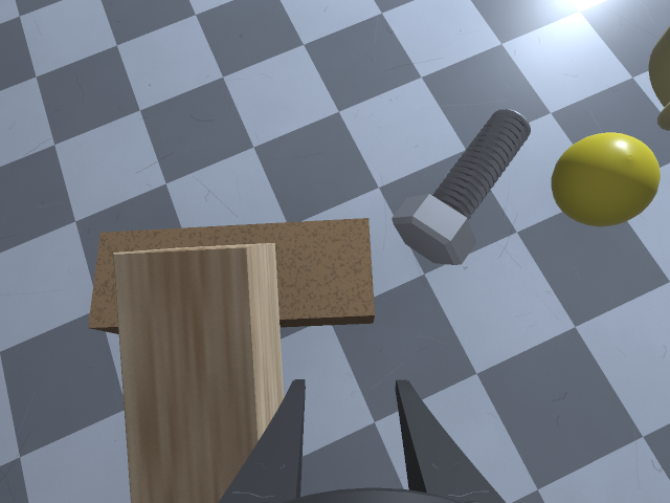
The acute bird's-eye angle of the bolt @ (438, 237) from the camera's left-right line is 53°.
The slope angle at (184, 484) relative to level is 19°.
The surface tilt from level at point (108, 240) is 0°.
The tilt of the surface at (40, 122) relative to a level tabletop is 0°.
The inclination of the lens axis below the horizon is 73°.
